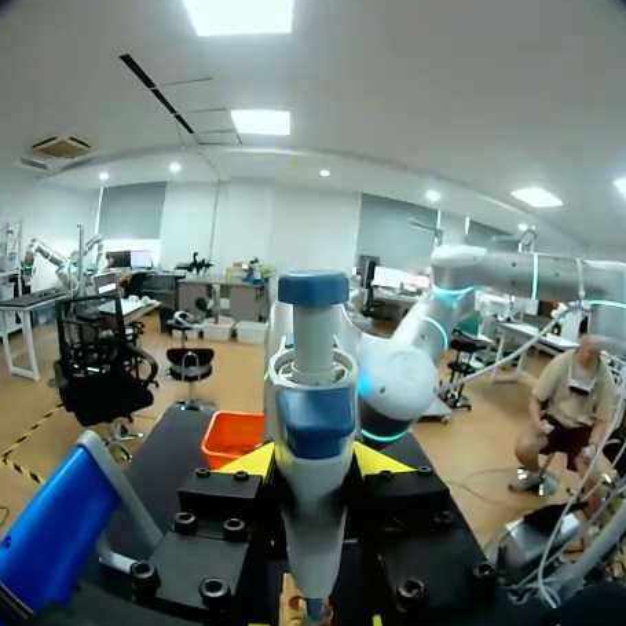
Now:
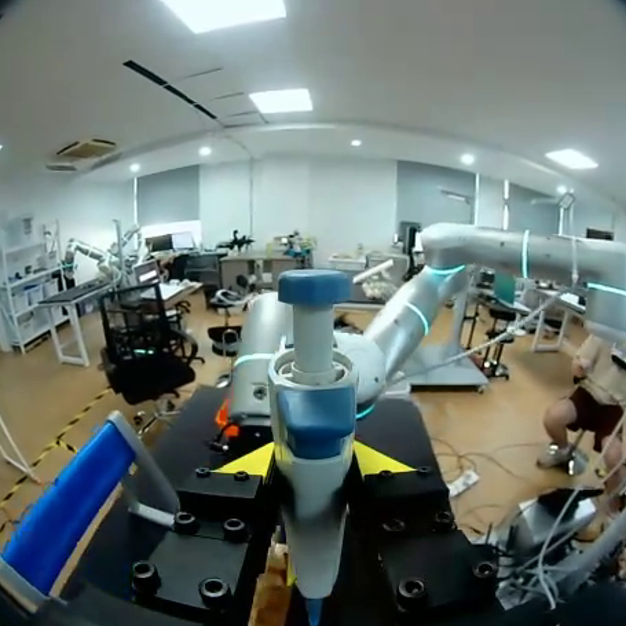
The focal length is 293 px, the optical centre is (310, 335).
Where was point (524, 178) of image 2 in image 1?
[486, 215]
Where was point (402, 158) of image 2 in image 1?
[367, 192]
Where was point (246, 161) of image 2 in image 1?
[214, 183]
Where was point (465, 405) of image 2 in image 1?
[430, 435]
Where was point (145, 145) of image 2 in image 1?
[118, 152]
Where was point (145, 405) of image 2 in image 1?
[98, 427]
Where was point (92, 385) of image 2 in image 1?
[42, 402]
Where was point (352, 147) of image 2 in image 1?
[321, 177]
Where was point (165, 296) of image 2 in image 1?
[125, 311]
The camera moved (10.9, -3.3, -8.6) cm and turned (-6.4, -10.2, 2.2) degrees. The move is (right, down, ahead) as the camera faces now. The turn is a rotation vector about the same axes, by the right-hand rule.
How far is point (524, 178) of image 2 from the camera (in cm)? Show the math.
In image 1: (486, 215)
Lens distortion: too large to triangulate
Depth ≈ 368.6 cm
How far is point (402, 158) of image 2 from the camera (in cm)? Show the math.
In image 1: (367, 192)
Lens distortion: too large to triangulate
Depth ≈ 437.7 cm
